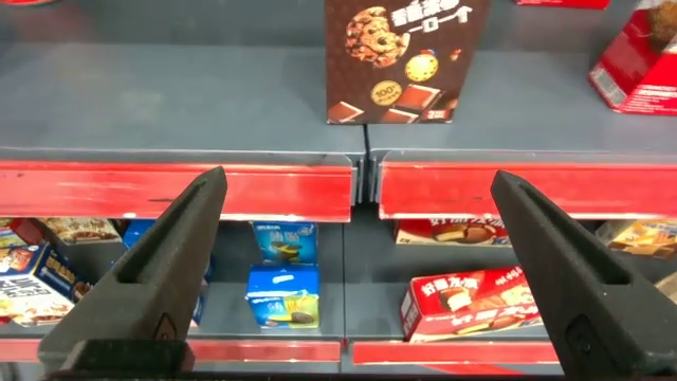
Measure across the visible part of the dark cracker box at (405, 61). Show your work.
Real size ≈ 8.7 cm
Edge pixels: (327, 61), (470, 61)
Apparent size = 470 - 327 = 143 px
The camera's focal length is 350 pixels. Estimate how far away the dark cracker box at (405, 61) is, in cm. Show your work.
Distance from the camera = focal length * real size / apparent size = 350 * 8.7 / 143 = 21.3 cm
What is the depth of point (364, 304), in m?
0.584
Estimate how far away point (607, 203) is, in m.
0.244
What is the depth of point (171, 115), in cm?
25.5
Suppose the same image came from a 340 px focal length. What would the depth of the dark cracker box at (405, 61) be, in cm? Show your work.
Distance from the camera = focal length * real size / apparent size = 340 * 8.7 / 143 = 20.7 cm
